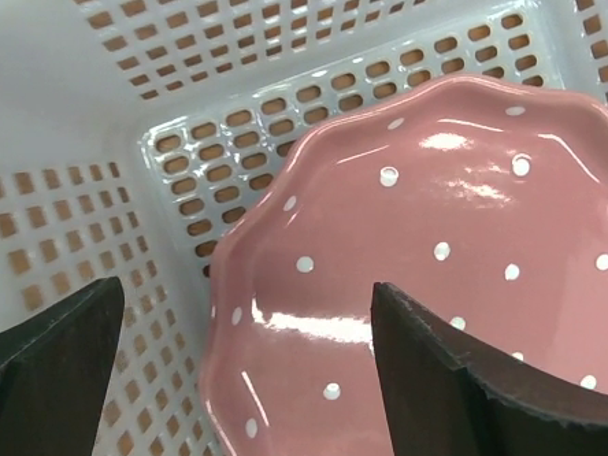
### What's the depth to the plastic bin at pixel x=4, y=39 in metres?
0.131 m

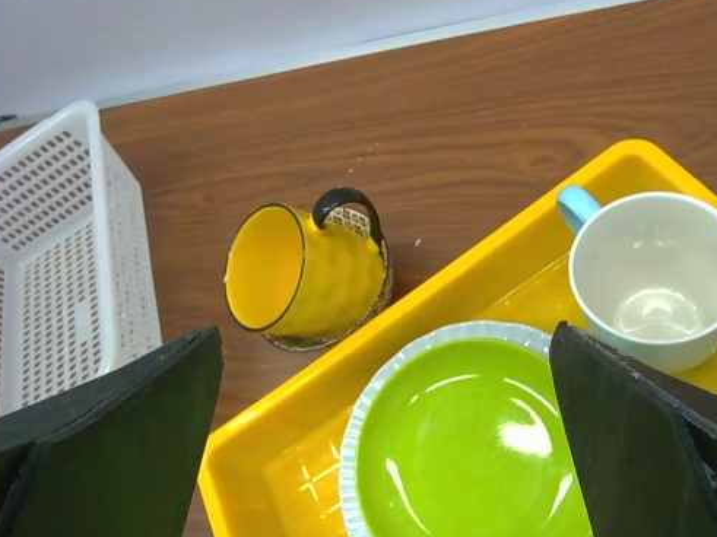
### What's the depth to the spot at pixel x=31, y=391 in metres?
0.597 m

